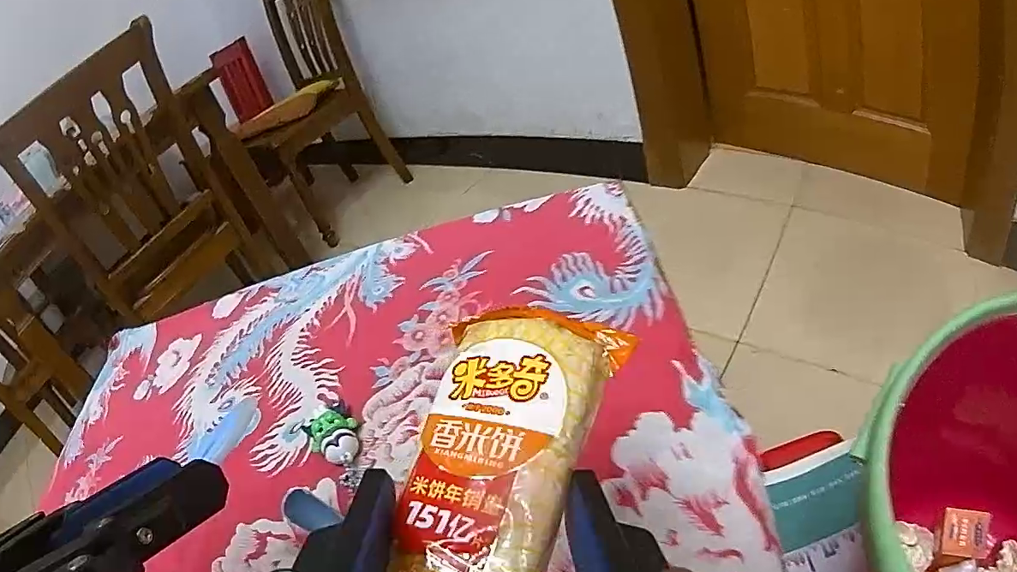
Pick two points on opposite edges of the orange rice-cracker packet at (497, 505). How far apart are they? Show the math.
Physical size ~ 3.6 cm
Opposite edges: (407, 478), (559, 525)
Size in the image = sqrt((559 - 407)**2 + (525 - 478)**2) = 159 px
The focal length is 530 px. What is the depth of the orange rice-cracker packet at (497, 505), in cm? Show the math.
Depth = focal length * physical size / size in the image = 530 * 3.6 / 159 = 12.0 cm
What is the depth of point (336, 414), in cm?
29.3
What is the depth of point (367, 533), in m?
0.095
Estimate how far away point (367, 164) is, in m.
2.120
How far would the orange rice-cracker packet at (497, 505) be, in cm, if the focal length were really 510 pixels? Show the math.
Depth = focal length * physical size / size in the image = 510 * 3.6 / 159 = 11.5 cm
